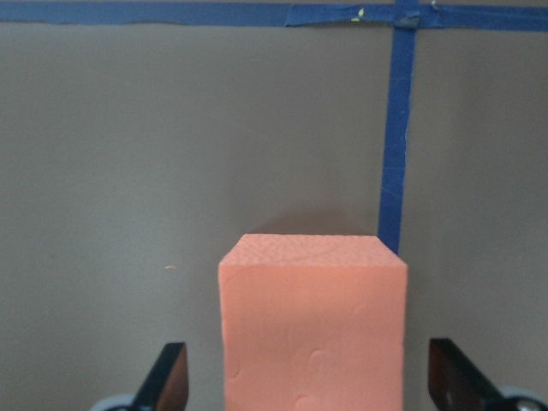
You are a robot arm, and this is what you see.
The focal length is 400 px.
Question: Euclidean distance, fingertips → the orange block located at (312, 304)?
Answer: I estimate 48 millimetres.

